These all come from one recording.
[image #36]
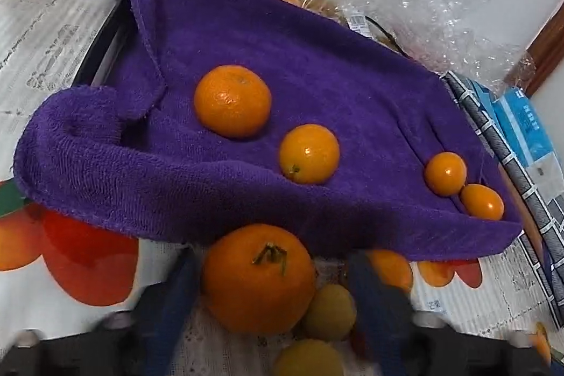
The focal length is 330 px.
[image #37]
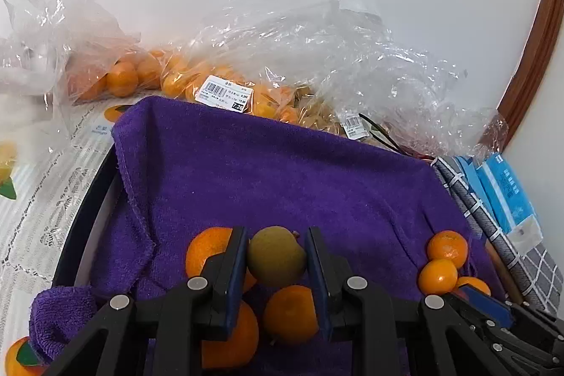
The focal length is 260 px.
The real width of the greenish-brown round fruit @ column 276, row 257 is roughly 25 millimeters.
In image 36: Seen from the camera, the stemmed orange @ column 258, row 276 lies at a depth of 103 millimeters.
